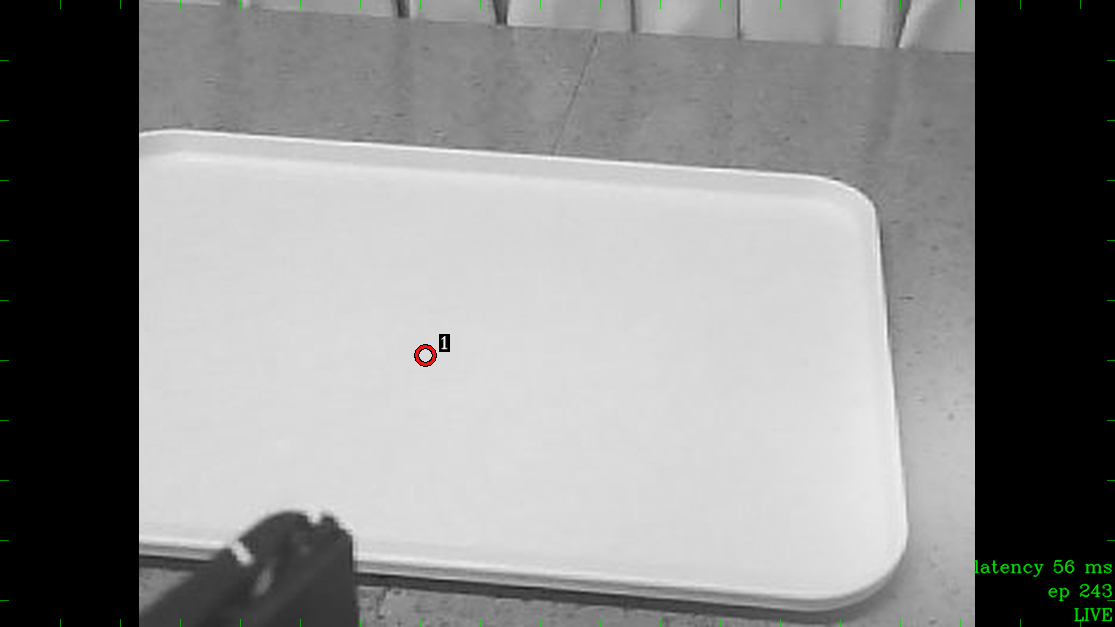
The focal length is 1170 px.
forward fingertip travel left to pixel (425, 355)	317 millimetres
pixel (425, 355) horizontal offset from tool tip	left by 108 millimetres
